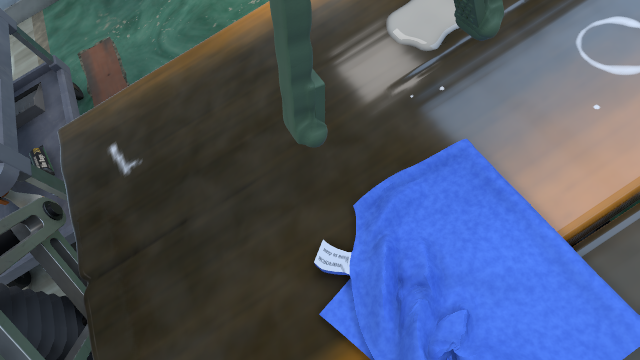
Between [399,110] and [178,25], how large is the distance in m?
1.848

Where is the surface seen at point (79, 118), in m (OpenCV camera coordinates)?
(-0.333, -0.085, 0.510)

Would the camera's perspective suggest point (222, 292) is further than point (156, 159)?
No

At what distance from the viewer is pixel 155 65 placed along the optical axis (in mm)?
1779

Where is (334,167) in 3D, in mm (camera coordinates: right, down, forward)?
(15, -13, 371)

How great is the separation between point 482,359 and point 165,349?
26.2 centimetres

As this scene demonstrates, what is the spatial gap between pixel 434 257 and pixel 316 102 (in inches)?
7.20

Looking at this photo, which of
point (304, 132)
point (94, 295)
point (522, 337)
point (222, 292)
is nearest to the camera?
point (304, 132)

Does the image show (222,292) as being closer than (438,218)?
No

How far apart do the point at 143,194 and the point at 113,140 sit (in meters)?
0.107

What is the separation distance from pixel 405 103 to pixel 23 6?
2.873 meters

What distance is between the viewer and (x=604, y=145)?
0.314 meters

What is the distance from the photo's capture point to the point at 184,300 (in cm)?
34.6

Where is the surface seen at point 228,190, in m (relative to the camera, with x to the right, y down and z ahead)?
(-0.097, 0.011, 0.391)

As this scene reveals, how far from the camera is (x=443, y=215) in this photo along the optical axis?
1.038 feet

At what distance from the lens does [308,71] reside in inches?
6.40

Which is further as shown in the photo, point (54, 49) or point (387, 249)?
point (54, 49)

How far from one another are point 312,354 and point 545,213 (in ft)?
0.725

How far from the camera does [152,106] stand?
48.3 centimetres

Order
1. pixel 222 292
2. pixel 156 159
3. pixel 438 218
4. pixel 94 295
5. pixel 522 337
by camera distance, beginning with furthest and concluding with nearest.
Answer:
pixel 156 159
pixel 94 295
pixel 222 292
pixel 438 218
pixel 522 337

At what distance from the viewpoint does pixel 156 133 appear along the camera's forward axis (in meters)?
0.458

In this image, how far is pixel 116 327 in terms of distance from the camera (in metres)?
0.351

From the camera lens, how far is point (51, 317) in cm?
51.6
